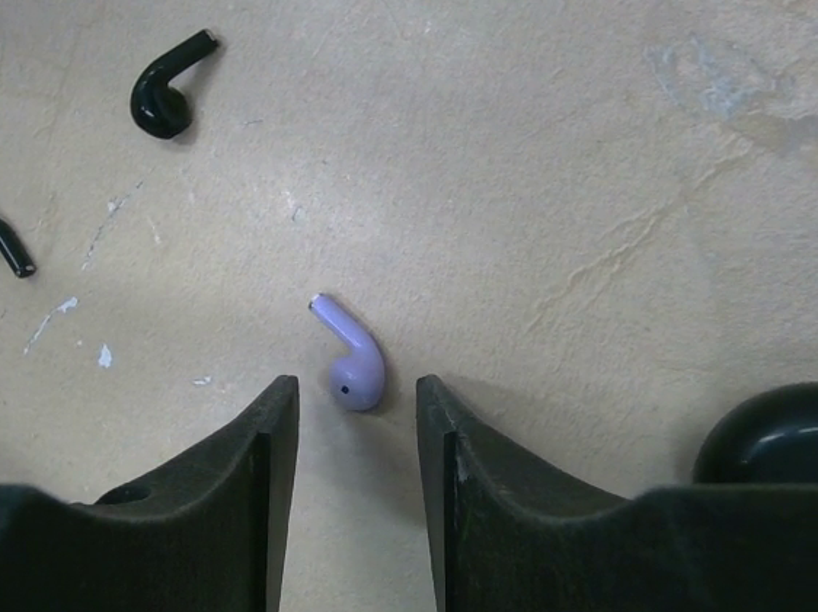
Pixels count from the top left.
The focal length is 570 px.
does the black round case @ x=763, y=438 fall within 20 cm of gripper tips

yep

Find the distance between the lavender earbud @ x=355, y=362 and the camera. In centimeters, please. Roughly is fine.

15 cm

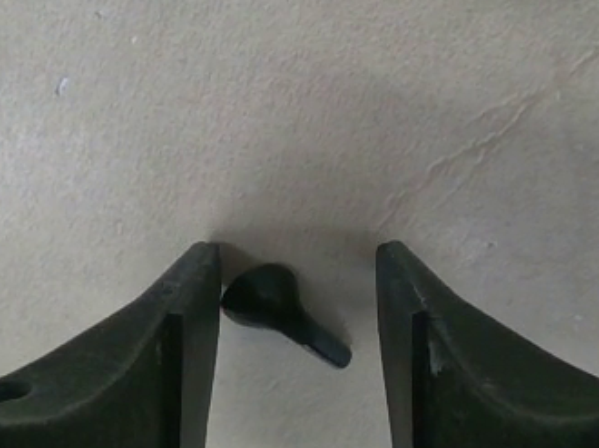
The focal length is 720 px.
does the black earbud @ x=278, y=307 fall within 2.7 cm of gripper tips

yep

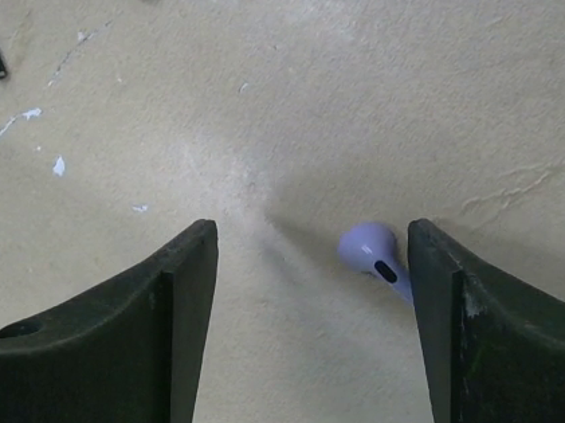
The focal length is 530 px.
does the lavender earbud @ x=372, y=251 fall within 4 cm of gripper tips

yep

